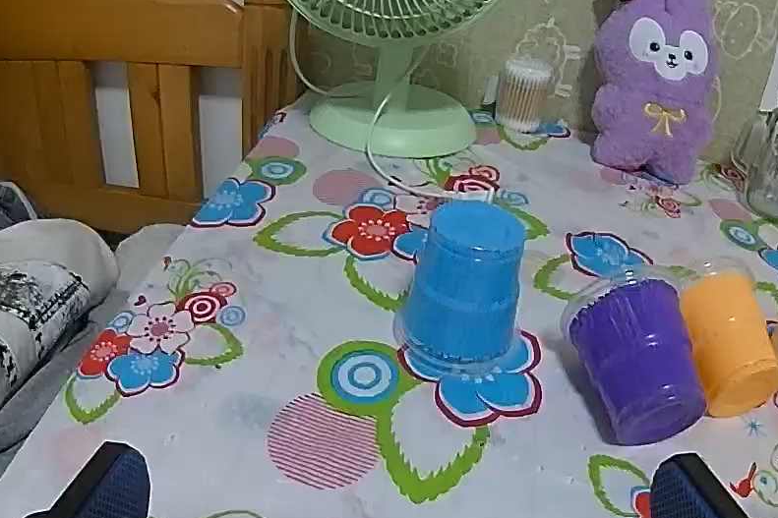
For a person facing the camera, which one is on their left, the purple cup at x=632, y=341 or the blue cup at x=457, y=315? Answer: the purple cup
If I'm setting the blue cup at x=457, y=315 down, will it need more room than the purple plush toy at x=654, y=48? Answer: no
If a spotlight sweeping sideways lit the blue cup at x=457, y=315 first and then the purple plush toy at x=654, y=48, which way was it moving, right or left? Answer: right
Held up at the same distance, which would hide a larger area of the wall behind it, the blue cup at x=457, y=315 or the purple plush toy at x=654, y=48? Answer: the purple plush toy
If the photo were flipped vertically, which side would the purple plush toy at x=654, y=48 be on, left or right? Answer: right
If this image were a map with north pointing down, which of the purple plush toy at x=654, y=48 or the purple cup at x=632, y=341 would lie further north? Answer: the purple cup
